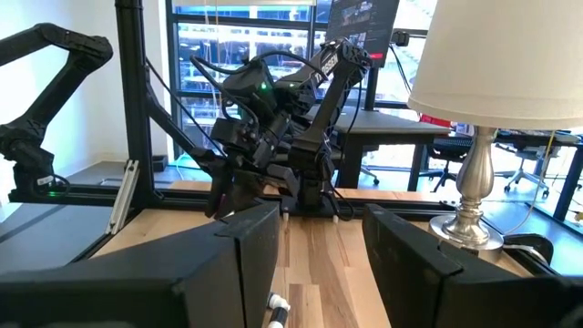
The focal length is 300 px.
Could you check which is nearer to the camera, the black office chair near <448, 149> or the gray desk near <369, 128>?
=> gray desk
